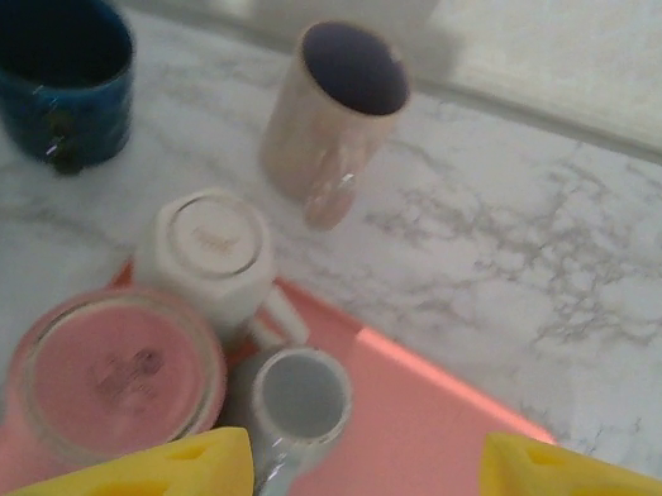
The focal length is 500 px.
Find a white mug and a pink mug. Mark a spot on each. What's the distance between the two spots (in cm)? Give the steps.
White mug: at (206, 247), depth ≈ 25.1 cm
Pink mug: at (118, 372), depth ≈ 21.2 cm
Gap in the image plane ≈ 6.4 cm
Depth gap = 25.1 - 21.2 = 3.9 cm
Distance = √(gap in the image plane² + depth gap²) = √(6.4² + 3.9²) = 7.5 cm
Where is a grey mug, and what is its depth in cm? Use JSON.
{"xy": [291, 401], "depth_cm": 25.0}
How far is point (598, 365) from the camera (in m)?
0.491
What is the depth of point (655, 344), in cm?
53.6
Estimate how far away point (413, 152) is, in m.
0.494
